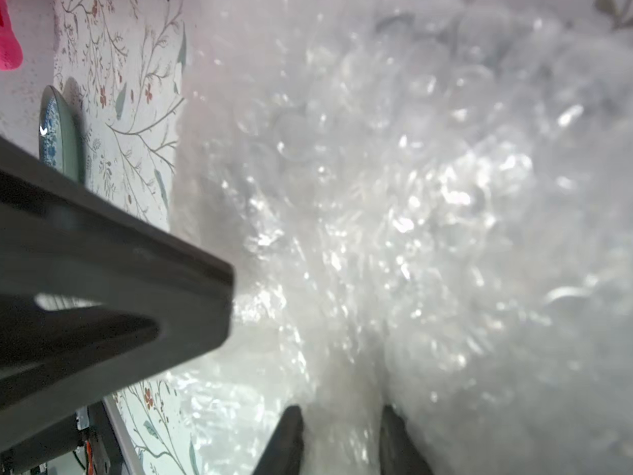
From this vantage point, how far off is the spot at pixel (427, 18) in inches? Roughly is fine. Answer in a sentence.
Answer: It's about 3 inches away.
What's the camera's distance to the spot at pixel (454, 338) in inches? Roughly is fine. Answer in a sentence.
Answer: Its depth is about 3 inches.
How far off is the spot at pixel (610, 1) from the spot at pixel (93, 91) in inches? Roughly is fine. Tell me briefly.
Answer: Around 16 inches.
Find the depth of the spot at pixel (86, 356). Report lengths in inches. Roughly is fine. Tell me briefly.
Answer: Close to 3 inches.
Which is the closer of the two, the spot at pixel (93, 91) or the spot at pixel (606, 446)? Answer in a sentence.
Answer: That's the spot at pixel (606, 446).
